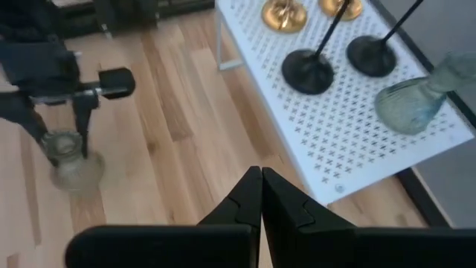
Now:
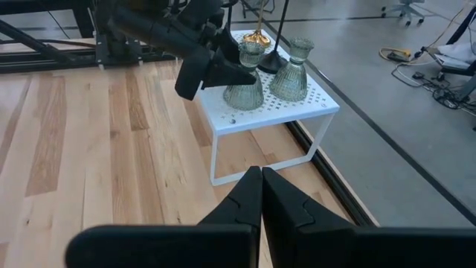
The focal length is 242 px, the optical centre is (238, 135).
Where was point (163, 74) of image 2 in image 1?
[192, 39]
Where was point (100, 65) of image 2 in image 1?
[107, 34]
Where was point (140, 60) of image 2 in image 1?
[158, 20]
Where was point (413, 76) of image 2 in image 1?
out of view
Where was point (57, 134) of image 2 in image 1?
hidden
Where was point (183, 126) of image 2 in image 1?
[234, 127]
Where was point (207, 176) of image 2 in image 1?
hidden
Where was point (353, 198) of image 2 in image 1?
[445, 224]
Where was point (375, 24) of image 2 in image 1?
out of view
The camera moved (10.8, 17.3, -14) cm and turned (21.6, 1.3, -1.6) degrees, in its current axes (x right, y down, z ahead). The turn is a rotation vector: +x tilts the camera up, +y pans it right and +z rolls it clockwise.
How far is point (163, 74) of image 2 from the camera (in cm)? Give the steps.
In image 1: (192, 39)
Lens distortion: small
With the camera's turn undone = (192, 39) rotated by (-21.6, -1.3, 1.6) degrees = (191, 133)
Disparity in y = 133 - 74 = 59 px
Pixels from centre = 133 - 135 = -2 px
Depth = (focal length * move down - pixels from centre * move ahead) / disparity = (242 * 17.3 - (-2) * (-14)) / 59 = (4186.6 - 28) / 59 = 4158.6 / 59 = 70.5 cm
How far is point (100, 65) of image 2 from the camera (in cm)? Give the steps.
In image 1: (107, 34)
Lens distortion: small
With the camera's turn undone = (107, 34) rotated by (-21.6, -1.3, 1.6) degrees = (112, 127)
Disparity in y = 127 - 65 = 62 px
Pixels from centre = 127 - 135 = -8 px
Depth = (focal length * move down - pixels from centre * move ahead) / disparity = (242 * 17.3 - (-8) * (-14)) / 62 = (4186.6 - 112) / 62 = 4074.6 / 62 = 65.7 cm
